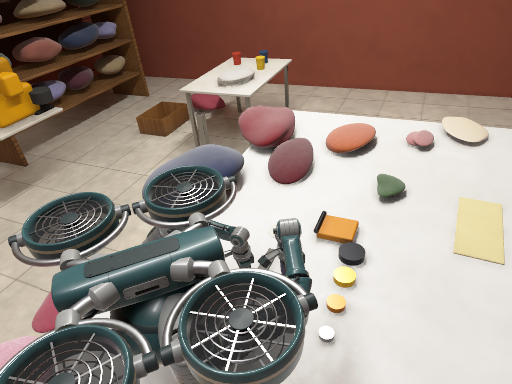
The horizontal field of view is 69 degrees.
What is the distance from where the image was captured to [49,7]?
14.041 ft

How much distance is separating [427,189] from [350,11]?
3796 mm

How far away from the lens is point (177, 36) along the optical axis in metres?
6.098

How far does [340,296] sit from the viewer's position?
1.366m

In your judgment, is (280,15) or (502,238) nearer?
(502,238)

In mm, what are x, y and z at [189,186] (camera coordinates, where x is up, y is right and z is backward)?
(16, -195, -1097)

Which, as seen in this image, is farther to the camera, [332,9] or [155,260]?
[332,9]

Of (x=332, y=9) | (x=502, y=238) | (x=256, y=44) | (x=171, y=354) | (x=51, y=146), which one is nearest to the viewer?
(x=171, y=354)

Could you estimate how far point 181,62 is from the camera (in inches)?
249.55

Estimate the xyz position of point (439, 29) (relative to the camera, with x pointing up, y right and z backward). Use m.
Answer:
(1.990, 2.247, -4.584)

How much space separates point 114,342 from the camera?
2.248ft

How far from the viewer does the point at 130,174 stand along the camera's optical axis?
3.870 metres

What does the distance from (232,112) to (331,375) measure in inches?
167.29

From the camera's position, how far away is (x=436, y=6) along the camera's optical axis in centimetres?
446.9

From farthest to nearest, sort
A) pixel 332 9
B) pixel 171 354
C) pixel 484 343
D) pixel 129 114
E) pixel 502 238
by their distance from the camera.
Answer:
pixel 129 114 → pixel 332 9 → pixel 502 238 → pixel 484 343 → pixel 171 354

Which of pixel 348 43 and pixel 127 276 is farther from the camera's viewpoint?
pixel 348 43

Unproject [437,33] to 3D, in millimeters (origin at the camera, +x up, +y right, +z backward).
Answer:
(1954, 2238, -4615)

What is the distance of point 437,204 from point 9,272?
115.82 inches

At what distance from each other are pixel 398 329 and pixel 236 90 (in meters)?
2.869

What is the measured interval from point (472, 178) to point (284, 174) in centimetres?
97.7

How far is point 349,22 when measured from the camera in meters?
4.948

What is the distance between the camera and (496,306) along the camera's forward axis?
1.302 meters

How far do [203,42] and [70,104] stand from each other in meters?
2.349
